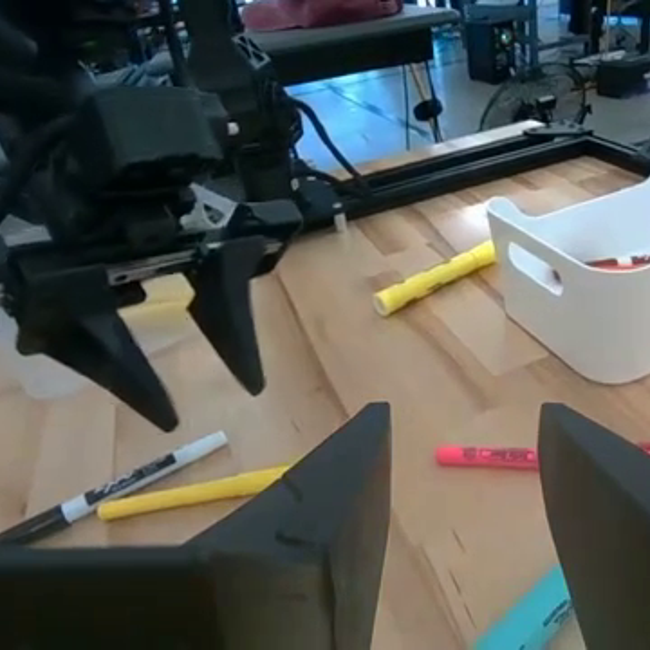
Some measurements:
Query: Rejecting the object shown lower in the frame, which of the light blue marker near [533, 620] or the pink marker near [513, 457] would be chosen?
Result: the pink marker
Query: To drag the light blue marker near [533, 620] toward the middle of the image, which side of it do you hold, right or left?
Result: left
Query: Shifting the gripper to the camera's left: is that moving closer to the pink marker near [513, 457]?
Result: no
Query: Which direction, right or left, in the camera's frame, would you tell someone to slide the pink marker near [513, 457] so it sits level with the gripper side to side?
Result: left
